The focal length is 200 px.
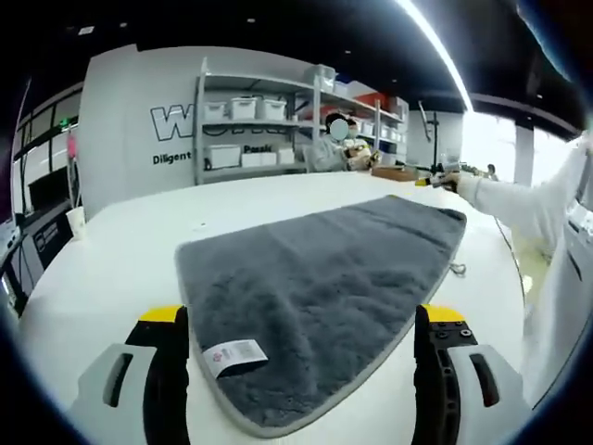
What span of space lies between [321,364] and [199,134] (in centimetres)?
210.1

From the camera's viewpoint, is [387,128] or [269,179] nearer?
[269,179]

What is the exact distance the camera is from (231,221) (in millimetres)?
441

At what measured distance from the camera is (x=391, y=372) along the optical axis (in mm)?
117

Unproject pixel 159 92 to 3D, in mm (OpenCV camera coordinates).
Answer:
(-1788, -1656, 1603)

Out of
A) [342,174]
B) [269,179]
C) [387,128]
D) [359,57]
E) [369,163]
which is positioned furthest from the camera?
[387,128]

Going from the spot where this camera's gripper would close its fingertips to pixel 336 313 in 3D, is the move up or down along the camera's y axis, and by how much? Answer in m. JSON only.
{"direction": "down", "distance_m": 0.045}

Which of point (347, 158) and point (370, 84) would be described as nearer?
point (347, 158)

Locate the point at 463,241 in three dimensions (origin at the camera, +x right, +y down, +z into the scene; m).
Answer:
(0.385, 0.046, 0.341)

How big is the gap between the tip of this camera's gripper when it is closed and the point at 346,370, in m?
0.081

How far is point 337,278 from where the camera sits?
0.244 m

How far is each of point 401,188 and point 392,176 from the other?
12.69 inches

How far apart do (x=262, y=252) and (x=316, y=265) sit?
8.8cm

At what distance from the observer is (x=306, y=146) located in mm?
1818

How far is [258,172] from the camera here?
2785mm

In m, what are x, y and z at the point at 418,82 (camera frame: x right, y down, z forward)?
(2.676, -3.159, 2.972)

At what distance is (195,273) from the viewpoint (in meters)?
0.240

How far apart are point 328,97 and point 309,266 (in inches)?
123.22

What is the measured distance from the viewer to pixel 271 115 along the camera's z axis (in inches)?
80.82

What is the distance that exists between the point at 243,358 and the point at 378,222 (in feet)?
1.299

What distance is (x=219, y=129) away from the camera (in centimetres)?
229.1

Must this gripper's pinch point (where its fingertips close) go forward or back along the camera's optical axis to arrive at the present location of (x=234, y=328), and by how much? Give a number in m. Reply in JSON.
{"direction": "forward", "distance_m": 0.037}

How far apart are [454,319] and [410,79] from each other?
192.12 inches

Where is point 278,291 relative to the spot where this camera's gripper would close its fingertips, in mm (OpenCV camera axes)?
(-22, 31, 95)

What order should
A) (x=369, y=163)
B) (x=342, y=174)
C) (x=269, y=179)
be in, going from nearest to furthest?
(x=269, y=179), (x=342, y=174), (x=369, y=163)

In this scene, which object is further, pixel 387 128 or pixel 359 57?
pixel 387 128

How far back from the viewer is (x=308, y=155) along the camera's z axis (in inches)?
70.91
